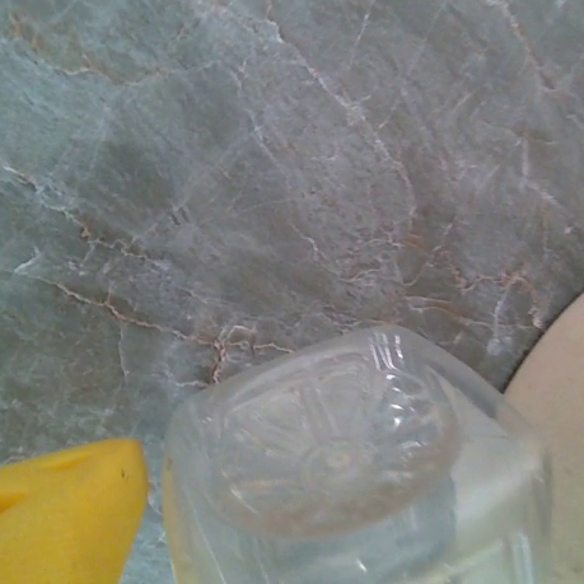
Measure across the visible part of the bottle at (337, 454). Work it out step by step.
Real size ≈ 9.9 cm
Endpoints: (166, 454), (546, 454)
Size in the image = 546 - 166 = 380 px
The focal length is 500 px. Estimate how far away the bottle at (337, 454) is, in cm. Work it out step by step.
Depth = focal length × real size / size in the image = 500 × 9.9 / 380 = 13.0 cm
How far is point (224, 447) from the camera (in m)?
0.119
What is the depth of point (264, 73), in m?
0.113
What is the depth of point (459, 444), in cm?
13.5
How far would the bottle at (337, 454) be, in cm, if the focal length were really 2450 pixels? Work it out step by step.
Depth = focal length × real size / size in the image = 2450 × 9.9 / 380 = 63.8 cm
